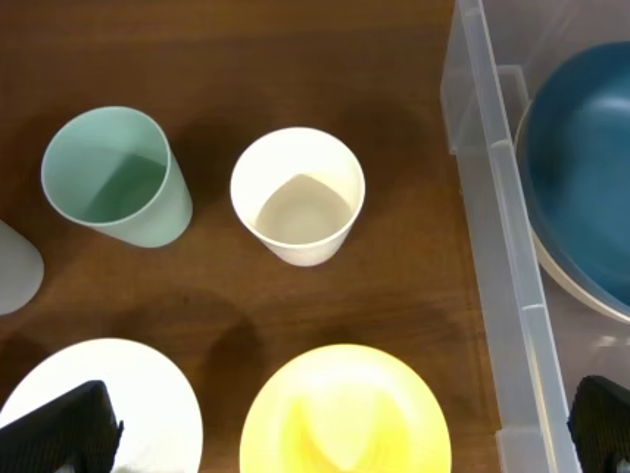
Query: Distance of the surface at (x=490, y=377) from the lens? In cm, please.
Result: ~32.0 cm.
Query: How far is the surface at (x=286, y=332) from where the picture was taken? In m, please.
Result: ~0.337 m.
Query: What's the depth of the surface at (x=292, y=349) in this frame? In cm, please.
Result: ~33.3 cm.
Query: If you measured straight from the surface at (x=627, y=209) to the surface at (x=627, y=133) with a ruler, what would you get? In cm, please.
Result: ~6.1 cm.
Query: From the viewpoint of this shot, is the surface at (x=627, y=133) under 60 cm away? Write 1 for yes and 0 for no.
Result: 1
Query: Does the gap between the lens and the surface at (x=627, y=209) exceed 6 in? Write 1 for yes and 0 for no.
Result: 1
